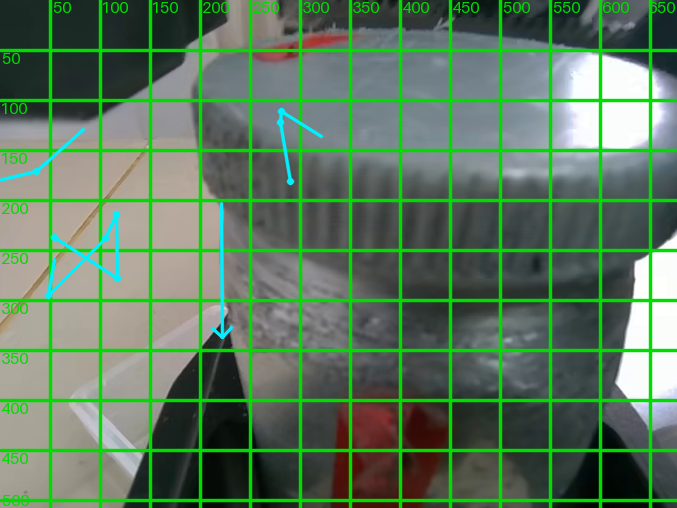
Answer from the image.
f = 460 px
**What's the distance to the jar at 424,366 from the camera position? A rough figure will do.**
56 millimeters

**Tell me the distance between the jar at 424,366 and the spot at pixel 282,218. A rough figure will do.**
25 millimeters

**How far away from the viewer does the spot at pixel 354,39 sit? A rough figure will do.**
72 millimeters

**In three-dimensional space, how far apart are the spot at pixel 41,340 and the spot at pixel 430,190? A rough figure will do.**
335 millimeters

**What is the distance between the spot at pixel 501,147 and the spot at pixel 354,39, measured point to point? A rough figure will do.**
37 millimeters

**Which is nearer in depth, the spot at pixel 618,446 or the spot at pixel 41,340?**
The spot at pixel 618,446

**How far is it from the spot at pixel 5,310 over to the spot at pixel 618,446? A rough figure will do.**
385 millimeters

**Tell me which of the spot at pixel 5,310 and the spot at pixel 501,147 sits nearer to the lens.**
The spot at pixel 501,147

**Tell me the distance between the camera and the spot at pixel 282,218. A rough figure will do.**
53 millimeters

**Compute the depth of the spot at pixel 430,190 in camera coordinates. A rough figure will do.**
46 millimeters

